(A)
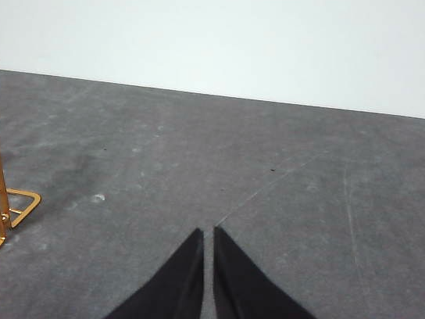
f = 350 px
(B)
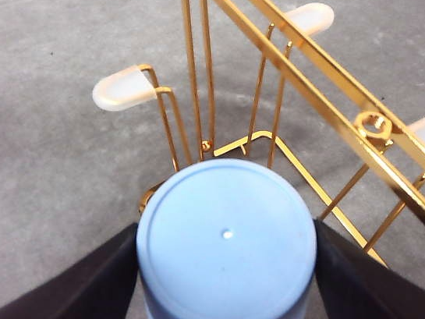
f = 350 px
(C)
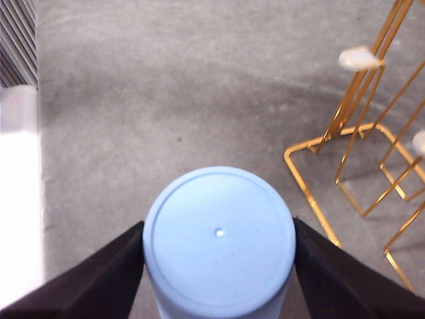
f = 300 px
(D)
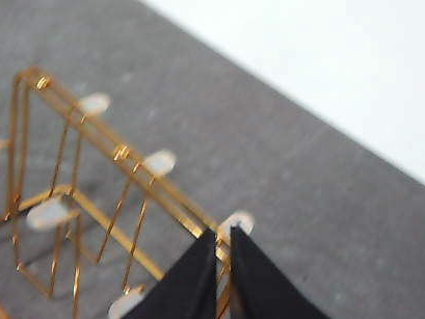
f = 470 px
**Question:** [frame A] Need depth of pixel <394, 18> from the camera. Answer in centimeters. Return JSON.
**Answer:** {"answer_cm": 64.9}

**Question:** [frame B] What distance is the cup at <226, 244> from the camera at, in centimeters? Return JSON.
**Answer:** {"answer_cm": 10.7}

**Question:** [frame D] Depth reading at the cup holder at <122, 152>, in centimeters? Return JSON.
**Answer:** {"answer_cm": 32.6}

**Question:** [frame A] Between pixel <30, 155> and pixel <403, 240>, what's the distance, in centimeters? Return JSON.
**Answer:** {"answer_cm": 43.8}

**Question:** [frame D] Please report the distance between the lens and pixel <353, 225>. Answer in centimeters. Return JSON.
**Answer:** {"answer_cm": 59.0}

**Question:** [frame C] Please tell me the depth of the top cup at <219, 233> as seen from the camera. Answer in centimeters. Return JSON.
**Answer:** {"answer_cm": 11.2}

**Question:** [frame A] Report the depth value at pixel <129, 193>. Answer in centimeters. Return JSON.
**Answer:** {"answer_cm": 39.0}

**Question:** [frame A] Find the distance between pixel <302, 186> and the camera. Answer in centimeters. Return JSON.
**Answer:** {"answer_cm": 44.3}

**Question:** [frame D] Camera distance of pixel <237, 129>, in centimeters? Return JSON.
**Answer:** {"answer_cm": 66.9}

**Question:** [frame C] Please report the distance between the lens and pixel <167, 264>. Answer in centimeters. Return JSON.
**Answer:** {"answer_cm": 10.5}

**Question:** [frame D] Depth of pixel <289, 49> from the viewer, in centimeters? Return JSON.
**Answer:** {"answer_cm": 74.5}

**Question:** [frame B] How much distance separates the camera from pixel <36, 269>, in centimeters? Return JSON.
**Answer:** {"answer_cm": 25.9}

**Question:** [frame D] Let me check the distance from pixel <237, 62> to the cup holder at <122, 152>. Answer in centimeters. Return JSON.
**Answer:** {"answer_cm": 51.9}

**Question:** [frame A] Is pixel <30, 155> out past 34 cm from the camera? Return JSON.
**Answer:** {"answer": true}

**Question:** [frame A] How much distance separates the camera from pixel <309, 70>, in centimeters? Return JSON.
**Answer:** {"answer_cm": 70.1}

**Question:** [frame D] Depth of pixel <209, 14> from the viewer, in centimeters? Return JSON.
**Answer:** {"answer_cm": 80.6}

